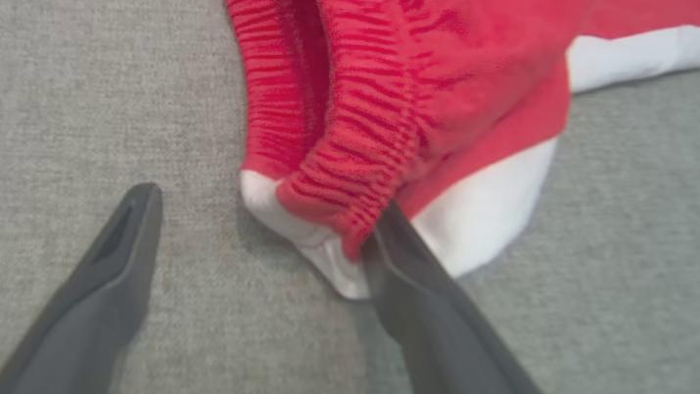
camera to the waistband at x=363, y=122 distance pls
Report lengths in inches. 3.4
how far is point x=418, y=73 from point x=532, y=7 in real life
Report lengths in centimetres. 3.4
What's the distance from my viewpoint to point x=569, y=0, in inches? 4.3
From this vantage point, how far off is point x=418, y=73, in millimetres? 92
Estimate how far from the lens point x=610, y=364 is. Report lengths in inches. 4.5
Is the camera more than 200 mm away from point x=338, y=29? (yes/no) no
